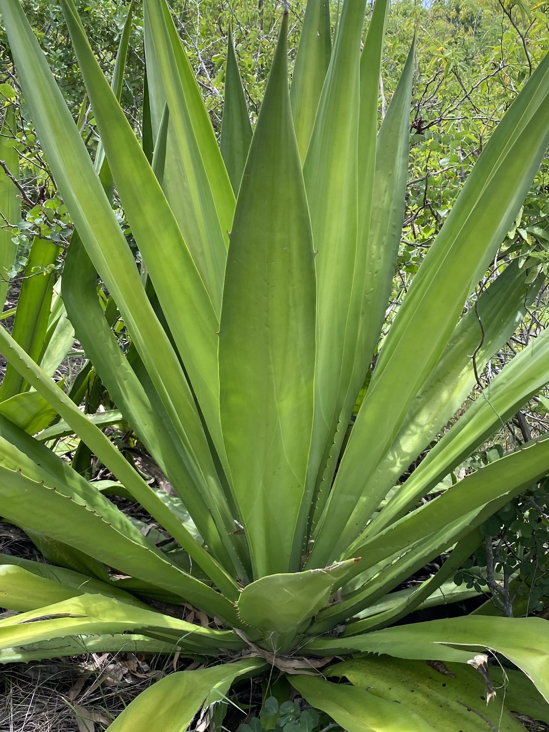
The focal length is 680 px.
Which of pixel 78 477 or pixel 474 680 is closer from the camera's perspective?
pixel 474 680

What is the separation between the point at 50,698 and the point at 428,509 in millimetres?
850

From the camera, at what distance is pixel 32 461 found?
1212mm

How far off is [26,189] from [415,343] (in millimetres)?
1334

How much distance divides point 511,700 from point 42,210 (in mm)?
1343

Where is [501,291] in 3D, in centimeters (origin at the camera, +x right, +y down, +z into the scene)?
(47, -15, 140)

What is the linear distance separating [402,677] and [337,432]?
0.46 meters

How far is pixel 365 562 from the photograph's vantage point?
1085mm

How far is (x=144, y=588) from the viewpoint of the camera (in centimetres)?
140

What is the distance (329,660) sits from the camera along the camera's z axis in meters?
1.22

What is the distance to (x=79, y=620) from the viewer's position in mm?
951

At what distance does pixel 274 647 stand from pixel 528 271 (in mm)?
906

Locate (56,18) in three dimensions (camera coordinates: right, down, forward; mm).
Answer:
(-1243, -1982, 4229)

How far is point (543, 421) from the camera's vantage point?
5.37 ft

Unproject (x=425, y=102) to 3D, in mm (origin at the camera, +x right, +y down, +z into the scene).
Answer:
(607, -1046, 2801)

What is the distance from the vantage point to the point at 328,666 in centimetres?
121

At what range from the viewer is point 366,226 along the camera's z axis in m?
1.33

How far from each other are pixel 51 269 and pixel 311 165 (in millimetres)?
653

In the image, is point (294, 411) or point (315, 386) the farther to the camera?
point (315, 386)

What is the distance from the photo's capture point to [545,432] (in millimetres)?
1550

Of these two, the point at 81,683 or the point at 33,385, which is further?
the point at 81,683
